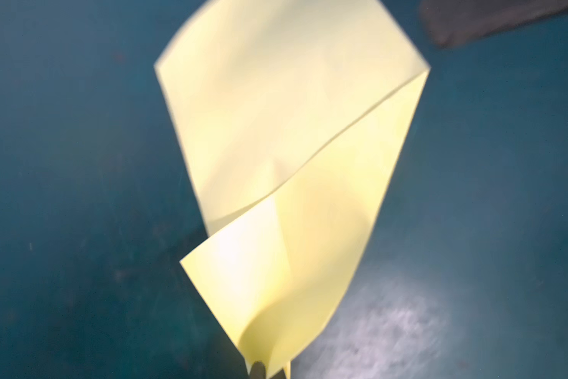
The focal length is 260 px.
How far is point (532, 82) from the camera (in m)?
0.143
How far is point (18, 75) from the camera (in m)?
0.141
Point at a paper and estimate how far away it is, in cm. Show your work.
Position in the image: (293, 70)
Opposite edges: (173, 124), (382, 199)
Size in pixels = √((382 - 173)² + (199 - 124)²) = 222 px
Actual size ≈ 11.1 cm
Distance from the camera = focal length · actual size / size in pixels = 260 · 11.1 / 222 = 13.0 cm
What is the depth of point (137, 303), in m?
0.114
